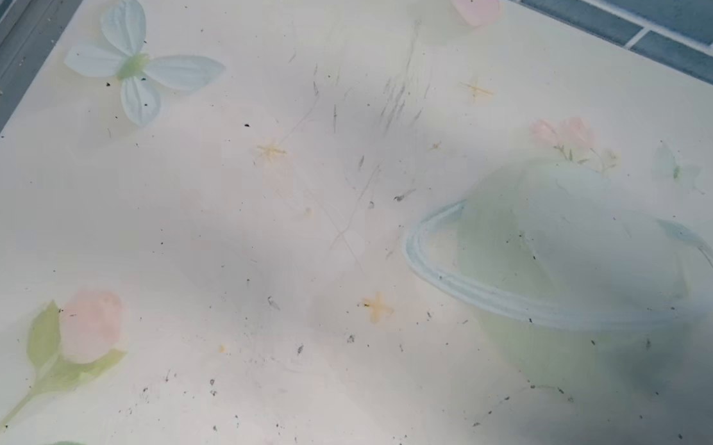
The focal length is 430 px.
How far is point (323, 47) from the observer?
15.44 inches

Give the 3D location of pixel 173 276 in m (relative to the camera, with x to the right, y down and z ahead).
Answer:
(-0.125, 0.034, 0.271)

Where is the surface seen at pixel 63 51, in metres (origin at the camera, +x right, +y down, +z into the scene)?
(-0.228, -0.125, 0.311)

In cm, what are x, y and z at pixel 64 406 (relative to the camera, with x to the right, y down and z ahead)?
(-17.4, 10.2, 21.9)

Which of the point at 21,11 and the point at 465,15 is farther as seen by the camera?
the point at 465,15

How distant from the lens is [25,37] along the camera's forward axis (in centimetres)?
33.1

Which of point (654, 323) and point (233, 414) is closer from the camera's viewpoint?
point (233, 414)

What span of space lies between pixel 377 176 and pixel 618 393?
229 millimetres

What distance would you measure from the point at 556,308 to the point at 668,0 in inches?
12.64

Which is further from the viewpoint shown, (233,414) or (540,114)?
(540,114)

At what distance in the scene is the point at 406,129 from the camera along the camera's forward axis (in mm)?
383

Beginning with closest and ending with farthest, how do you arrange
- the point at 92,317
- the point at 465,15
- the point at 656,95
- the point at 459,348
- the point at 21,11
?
the point at 92,317 → the point at 459,348 → the point at 21,11 → the point at 465,15 → the point at 656,95

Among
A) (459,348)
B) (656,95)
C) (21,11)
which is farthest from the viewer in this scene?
(656,95)

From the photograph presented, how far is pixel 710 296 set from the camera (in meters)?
0.415

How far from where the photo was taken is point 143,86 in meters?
0.321

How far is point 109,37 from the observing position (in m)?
0.329

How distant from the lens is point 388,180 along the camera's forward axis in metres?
0.358

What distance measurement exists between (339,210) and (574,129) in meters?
0.240

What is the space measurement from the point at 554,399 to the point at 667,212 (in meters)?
0.205

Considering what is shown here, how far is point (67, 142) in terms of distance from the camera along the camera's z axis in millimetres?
283

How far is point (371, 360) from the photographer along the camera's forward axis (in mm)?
294

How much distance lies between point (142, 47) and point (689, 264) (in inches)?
18.94

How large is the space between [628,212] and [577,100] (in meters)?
0.107
